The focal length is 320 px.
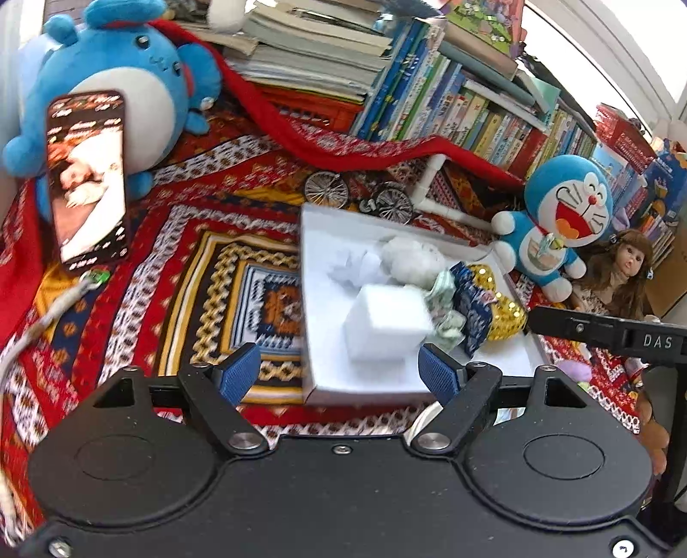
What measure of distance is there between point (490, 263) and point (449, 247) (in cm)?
7.5

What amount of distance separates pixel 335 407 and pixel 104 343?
0.198 metres

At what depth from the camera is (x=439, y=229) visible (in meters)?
0.519

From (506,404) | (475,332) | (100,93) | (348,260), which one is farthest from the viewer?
(348,260)

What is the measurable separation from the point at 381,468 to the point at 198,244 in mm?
309

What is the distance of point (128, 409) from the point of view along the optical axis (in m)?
0.062

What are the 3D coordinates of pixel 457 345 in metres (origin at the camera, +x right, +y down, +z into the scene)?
(0.130, 0.083, 0.337)

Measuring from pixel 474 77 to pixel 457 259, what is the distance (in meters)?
0.310

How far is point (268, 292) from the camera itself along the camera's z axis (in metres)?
0.302

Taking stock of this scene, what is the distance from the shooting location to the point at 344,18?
332 mm

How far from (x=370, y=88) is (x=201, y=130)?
23.5 centimetres

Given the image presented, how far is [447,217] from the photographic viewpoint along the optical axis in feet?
1.823

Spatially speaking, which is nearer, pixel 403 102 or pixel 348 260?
pixel 348 260

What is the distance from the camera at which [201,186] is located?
38.1 cm

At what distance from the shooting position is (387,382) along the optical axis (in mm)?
276

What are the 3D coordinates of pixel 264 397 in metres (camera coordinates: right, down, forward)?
(-0.060, 0.098, 0.231)

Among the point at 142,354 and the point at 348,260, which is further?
the point at 348,260

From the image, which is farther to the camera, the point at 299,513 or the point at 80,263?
the point at 80,263

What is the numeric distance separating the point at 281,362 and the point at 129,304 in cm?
14.5

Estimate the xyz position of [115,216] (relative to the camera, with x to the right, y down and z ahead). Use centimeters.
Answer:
(-21.3, -5.2, 24.4)

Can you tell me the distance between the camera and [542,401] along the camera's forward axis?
0.222 feet

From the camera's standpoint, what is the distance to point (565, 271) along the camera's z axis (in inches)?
19.54

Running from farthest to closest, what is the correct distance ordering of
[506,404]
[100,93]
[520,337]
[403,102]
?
[403,102], [520,337], [100,93], [506,404]
